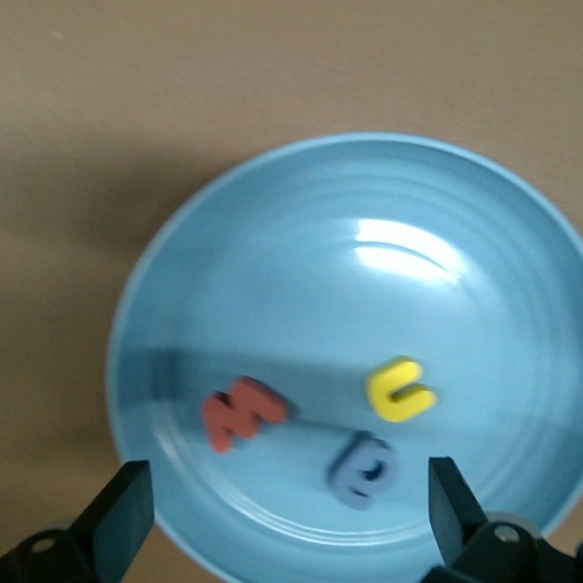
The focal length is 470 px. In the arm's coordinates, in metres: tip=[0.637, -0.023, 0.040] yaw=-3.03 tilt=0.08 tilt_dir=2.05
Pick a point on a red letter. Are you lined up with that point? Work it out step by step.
Red letter: pixel (231, 413)
Going straight down, the gripper lands at: (293, 414)
Gap right in the image ≈ -0.026 m
Gap up in the image ≈ 0.004 m
Image right, in the arm's axes = (cos(yaw), sin(yaw)) = (cos(-3.03), sin(-3.03)) = (-0.994, -0.111)
Image up, in the arm's axes = (-sin(yaw), cos(yaw)) = (0.111, -0.994)
Move = gap right × image right + gap up × image up = -0.026 × (-0.994, -0.111) + 0.004 × (0.111, -0.994) = (0.026, -0.001) m
Goal = tip + move = (0.637, -0.023) + (0.026, -0.001) = (0.663, -0.024) m
Length of the move = √(0.026² + (-0.001)²) = 0.026 m
Lined up (within 0.02 m)? 0.026 ≥ 0.02, so no
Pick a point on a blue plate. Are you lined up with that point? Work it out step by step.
Blue plate: pixel (339, 255)
Going straight down, the gripper lands at: (293, 414)
Gap right in the image ≈ 0.020 m
Gap up in the image ≈ 0.068 m
Image right, in the arm's axes = (cos(yaw), sin(yaw)) = (cos(-3.03), sin(-3.03)) = (-0.994, -0.111)
Image up, in the arm's axes = (-sin(yaw), cos(yaw)) = (0.111, -0.994)
Move = gap right × image right + gap up × image up = 0.020 × (-0.994, -0.111) + 0.068 × (0.111, -0.994) = (-0.012, -0.070) m
Goal = tip + move = (0.637, -0.023) + (-0.012, -0.070) = (0.625, -0.093) m
Length of the move = √((-0.012)² + (-0.070)²) = 0.071 m
Lined up (within 0.02 m)? 0.071 ≥ 0.02, so no
